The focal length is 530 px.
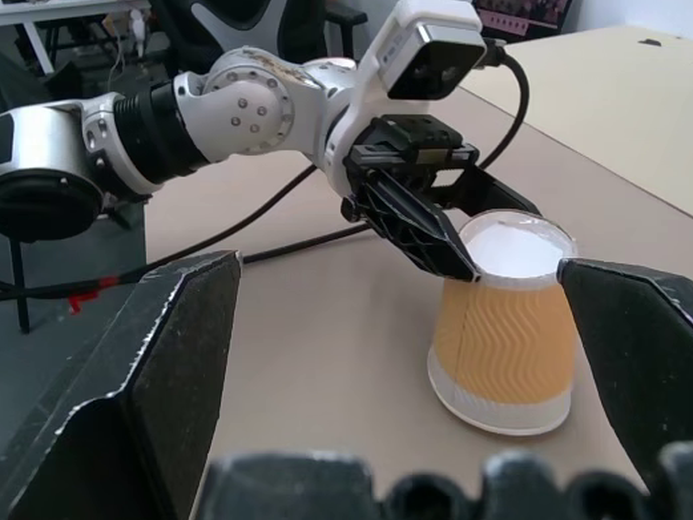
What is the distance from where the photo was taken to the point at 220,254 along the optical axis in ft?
0.31

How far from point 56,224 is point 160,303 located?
0.938 feet

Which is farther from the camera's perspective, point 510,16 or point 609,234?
point 510,16

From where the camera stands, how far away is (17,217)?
0.30 meters

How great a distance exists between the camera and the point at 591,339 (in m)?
0.09

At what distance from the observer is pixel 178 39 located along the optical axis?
4.553 ft

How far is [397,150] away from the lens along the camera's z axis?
0.868 feet

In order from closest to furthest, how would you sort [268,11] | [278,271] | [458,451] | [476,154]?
[458,451] → [476,154] → [278,271] → [268,11]

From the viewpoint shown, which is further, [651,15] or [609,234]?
[651,15]

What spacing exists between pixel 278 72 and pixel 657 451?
278 mm

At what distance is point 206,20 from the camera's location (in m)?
1.36

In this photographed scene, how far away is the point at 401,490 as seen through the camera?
0.177ft

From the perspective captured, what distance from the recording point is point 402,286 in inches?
12.78

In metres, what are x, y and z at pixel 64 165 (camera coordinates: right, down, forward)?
(-0.160, -0.054, 0.299)

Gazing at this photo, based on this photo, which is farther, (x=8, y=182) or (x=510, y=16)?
(x=510, y=16)

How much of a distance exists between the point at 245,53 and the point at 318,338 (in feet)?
0.56

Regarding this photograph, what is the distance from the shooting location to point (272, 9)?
1.36m

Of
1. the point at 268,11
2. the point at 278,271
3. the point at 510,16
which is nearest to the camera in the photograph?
the point at 278,271

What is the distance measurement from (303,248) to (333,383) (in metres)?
0.12

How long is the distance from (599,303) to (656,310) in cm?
1.6

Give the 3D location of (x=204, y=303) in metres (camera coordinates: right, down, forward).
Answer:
(-0.021, 0.007, 0.080)

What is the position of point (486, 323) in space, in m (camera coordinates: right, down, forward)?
(0.058, 0.026, 0.216)

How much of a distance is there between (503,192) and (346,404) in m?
0.13
